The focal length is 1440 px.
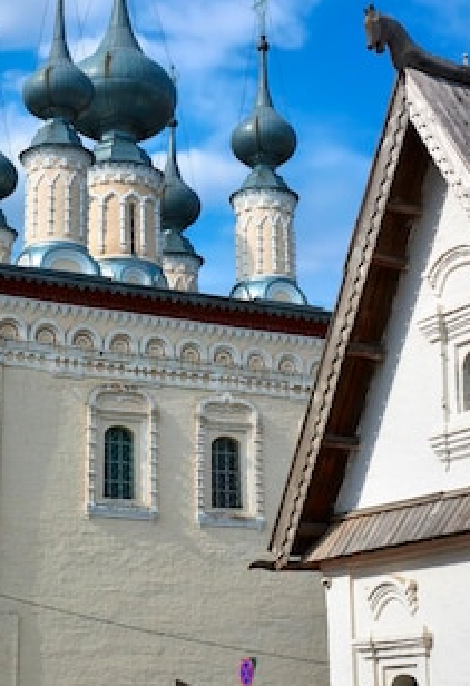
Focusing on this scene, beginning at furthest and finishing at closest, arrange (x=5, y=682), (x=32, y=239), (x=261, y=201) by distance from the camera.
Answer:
(x=261, y=201) → (x=32, y=239) → (x=5, y=682)

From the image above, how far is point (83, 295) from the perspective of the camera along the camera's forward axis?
27.9m

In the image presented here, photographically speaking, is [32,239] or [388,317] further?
[32,239]

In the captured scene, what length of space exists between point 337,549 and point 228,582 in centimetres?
1713

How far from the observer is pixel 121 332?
93.2 ft

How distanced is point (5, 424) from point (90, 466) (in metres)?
1.87

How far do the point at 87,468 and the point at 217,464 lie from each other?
3.13 meters

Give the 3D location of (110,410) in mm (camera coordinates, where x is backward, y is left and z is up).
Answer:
(-27951, 2435, -1326)

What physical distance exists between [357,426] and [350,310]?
1042 millimetres

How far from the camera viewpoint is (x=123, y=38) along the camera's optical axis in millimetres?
36176

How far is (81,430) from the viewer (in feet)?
90.3

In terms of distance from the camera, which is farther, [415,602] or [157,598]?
[157,598]

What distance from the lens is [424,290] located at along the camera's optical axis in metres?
11.6

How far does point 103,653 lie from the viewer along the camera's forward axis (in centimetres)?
2670

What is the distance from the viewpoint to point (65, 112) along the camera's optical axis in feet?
111

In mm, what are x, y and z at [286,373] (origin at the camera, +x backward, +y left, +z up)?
(-30344, -1072, -635)

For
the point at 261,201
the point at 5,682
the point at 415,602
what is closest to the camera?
the point at 415,602

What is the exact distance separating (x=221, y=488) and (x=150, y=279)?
634 cm

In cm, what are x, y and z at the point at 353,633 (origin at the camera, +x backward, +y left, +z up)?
(-1169, -96, -236)

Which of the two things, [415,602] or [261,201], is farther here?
[261,201]

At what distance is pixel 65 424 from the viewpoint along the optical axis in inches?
1079

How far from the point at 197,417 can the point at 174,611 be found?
3904 mm

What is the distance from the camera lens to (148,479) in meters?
28.0
